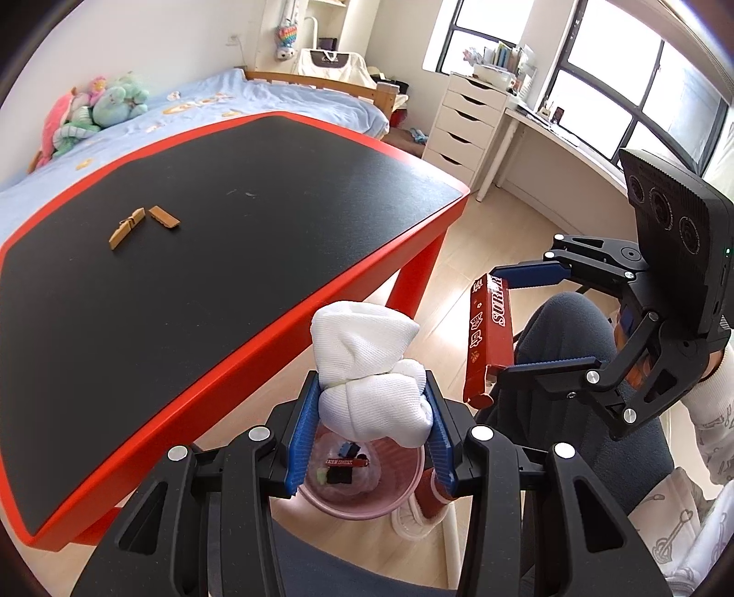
Operator: Please compute the straight-line distance between the surface at (521, 456) and the pink bin at (367, 487). Use m. No need to be exact.
Robot: 0.54 m
Operator: Distance of the surface at (208, 120) from the lens (m)? No need to be exact.
Robot: 0.62 m
Operator: camera distance: the pink bin at (367, 487) less than the surface at (521, 456)? (Y/N)
Robot: N
Operator: Say the depth of the surface at (373, 520). Use m. No need to be exact.
Robot: 0.48 m
Operator: How far is the surface at (373, 520) located from the surface at (456, 238) (m)? No need to be exact.
Robot: 1.08 m
Operator: Is it the surface at (510, 280) or the surface at (456, 238) that's closer to the camera?
Robot: the surface at (510, 280)
